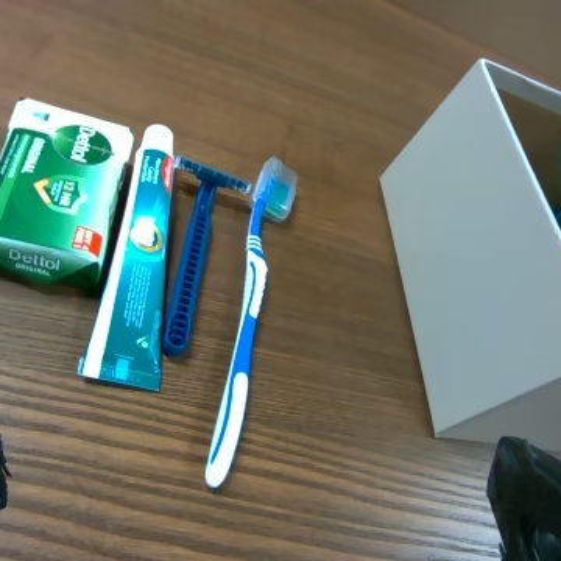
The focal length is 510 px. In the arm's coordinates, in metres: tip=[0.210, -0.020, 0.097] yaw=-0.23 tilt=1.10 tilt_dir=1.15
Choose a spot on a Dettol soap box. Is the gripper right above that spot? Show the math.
Dettol soap box: pixel (36, 226)
Going straight down, the gripper lands at: (133, 541)
Offset right in the picture ≈ -0.059 m
Offset up in the picture ≈ 0.108 m
Picture right, in the arm's axes = (cos(yaw), sin(yaw)) = (cos(-0.23), sin(-0.23)) = (0.974, -0.228)
Picture up, in the arm's axes = (-sin(yaw), cos(yaw)) = (0.228, 0.974)
Move = offset right × picture right + offset up × picture up = -0.059 × (0.974, -0.228) + 0.108 × (0.228, 0.974) = (-0.033, 0.119) m
New position = tip + move = (0.210, -0.020) + (-0.033, 0.119) = (0.177, 0.099) m
Distance to move = √((-0.033)² + 0.119²) = 0.123 m
Lined up (within 0.02 m)? 0.123 ≥ 0.02, so no
